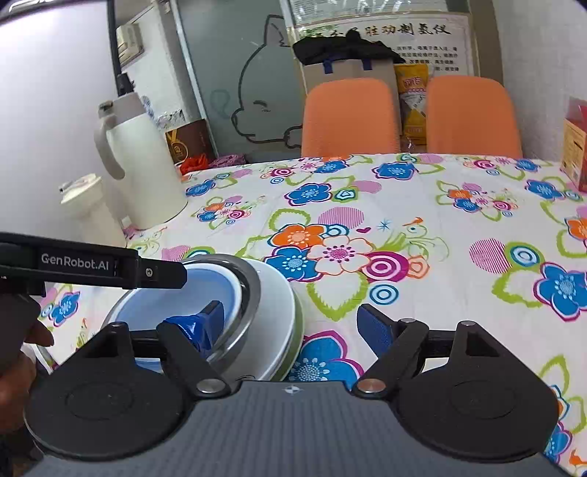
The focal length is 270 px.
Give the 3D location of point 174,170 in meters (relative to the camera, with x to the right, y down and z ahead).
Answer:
(-0.235, -0.136, 0.492)

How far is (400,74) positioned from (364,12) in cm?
38.5

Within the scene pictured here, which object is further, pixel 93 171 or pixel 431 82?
pixel 431 82

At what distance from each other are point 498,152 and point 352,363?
3.105 ft

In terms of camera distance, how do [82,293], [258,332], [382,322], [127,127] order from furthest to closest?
1. [127,127]
2. [82,293]
3. [258,332]
4. [382,322]

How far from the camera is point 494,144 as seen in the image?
0.725 metres

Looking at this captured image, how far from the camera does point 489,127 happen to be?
71.6 cm

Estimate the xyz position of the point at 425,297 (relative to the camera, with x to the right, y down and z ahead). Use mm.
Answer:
(120, 52, 226)

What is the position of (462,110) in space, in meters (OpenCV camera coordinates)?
(0.588, -0.448, 0.743)

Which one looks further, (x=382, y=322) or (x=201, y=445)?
(x=382, y=322)

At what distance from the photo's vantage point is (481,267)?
0.766 ft

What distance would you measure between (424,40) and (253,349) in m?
1.469

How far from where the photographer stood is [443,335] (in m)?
0.085

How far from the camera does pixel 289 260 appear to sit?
0.314 m

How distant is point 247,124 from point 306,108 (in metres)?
0.776

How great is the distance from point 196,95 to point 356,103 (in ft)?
4.043

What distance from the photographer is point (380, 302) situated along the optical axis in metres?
0.234

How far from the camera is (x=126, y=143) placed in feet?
1.289

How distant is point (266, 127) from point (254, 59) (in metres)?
0.442

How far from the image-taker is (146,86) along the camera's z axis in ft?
5.449

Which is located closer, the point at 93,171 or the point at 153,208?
the point at 153,208

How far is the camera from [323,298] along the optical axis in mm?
255

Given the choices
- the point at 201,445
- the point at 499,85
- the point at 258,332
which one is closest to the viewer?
the point at 201,445
